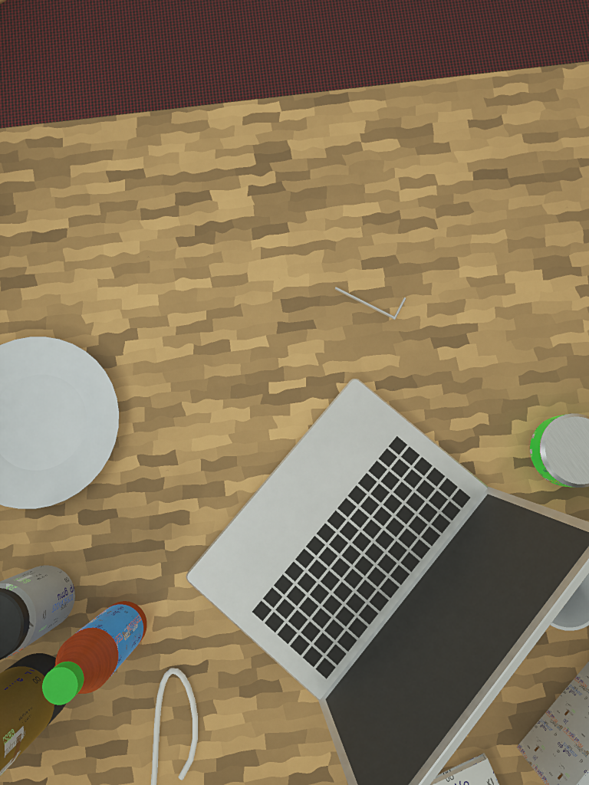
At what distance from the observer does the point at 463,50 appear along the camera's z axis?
1.55 m

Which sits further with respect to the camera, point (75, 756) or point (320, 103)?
point (320, 103)

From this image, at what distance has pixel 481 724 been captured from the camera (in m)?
0.59

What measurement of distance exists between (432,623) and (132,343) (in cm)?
46.7

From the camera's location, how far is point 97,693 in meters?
0.60

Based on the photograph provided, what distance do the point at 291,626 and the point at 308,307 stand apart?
1.246ft

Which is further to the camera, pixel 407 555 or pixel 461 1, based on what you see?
pixel 461 1

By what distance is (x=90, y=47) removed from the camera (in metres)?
1.55

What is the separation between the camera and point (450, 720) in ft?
1.38

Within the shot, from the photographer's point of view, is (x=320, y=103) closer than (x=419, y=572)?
No

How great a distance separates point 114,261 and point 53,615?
41.8cm

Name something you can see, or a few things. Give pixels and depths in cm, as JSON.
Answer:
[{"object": "bottle", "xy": [95, 652], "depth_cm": 47.9}, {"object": "plate", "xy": [52, 421], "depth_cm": 63.4}]

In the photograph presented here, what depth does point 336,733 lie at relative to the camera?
1.713 feet

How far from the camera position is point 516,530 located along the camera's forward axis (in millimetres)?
521

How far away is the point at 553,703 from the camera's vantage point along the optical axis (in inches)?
23.37

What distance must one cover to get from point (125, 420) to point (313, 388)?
0.23 metres

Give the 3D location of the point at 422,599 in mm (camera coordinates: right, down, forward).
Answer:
(138, 223, 562)

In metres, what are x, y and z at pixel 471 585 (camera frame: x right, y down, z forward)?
(0.175, 0.191, 0.517)
